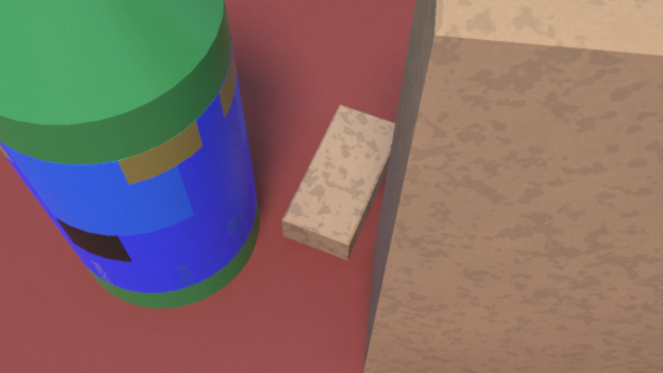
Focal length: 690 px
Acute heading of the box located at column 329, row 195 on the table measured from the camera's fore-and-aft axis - 21 deg
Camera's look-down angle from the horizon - 59 deg
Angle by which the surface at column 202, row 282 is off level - 89 deg
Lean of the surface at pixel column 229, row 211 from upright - 0 deg
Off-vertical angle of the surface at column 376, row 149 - 90 deg
